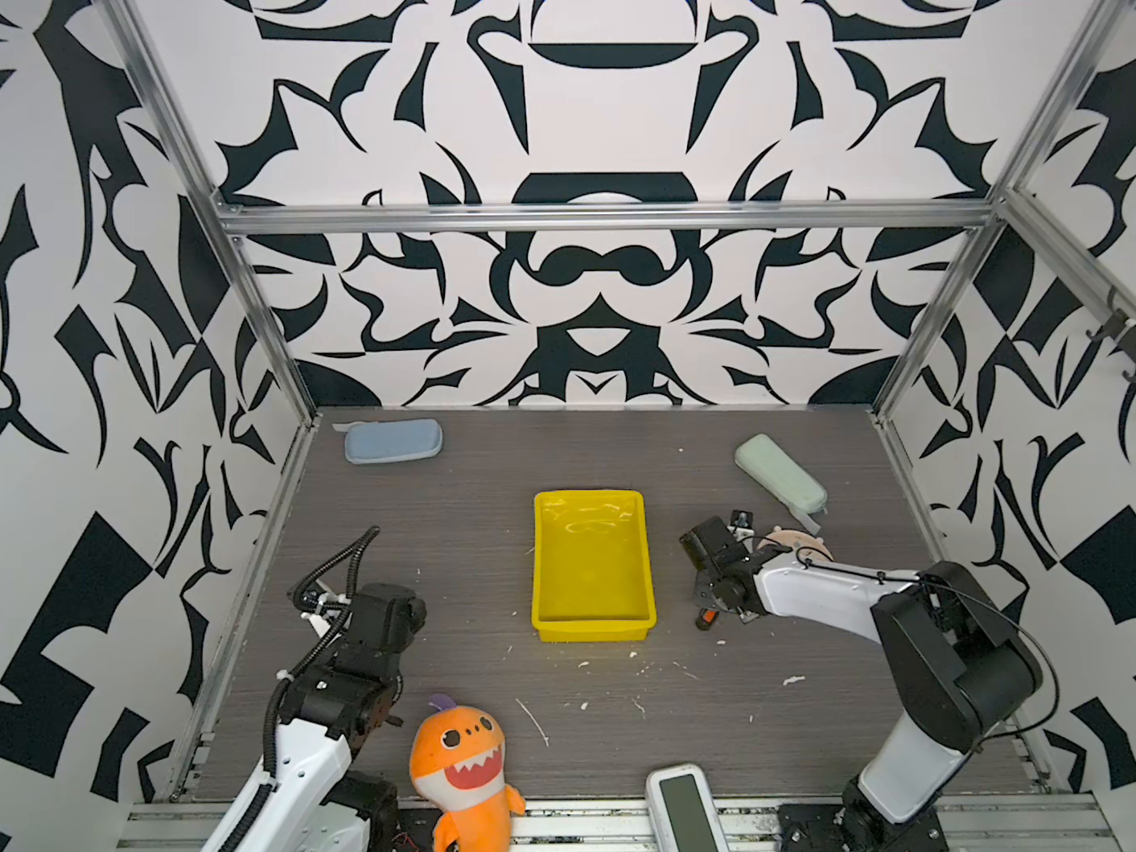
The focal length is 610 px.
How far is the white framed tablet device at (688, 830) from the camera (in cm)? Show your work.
Opposite edges: (654, 839), (722, 820)
Real size: about 8.3 cm
Size in pixels = sqrt((722 - 654)^2 + (839 - 820)^2) = 71 px
Distance from the camera = focal length * real size / size in pixels = 610 * 8.3 / 71 = 71.3 cm
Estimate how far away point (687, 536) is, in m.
0.800
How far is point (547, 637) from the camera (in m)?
0.913
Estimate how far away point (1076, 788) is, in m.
0.810
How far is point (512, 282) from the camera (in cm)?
106.2
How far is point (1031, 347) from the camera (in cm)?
89.2
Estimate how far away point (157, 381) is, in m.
0.840
